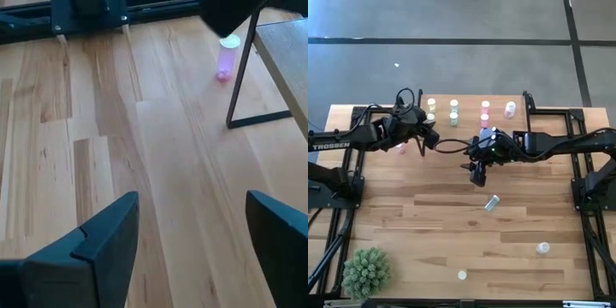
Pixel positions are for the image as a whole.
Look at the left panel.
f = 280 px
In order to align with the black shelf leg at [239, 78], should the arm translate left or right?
Right for the black shelf leg at [239, 78].
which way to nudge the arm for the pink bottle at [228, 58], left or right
Right, that's it.
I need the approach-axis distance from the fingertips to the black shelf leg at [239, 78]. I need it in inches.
Still 8.1 in.
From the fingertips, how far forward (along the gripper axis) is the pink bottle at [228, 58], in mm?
That'd be 301 mm.
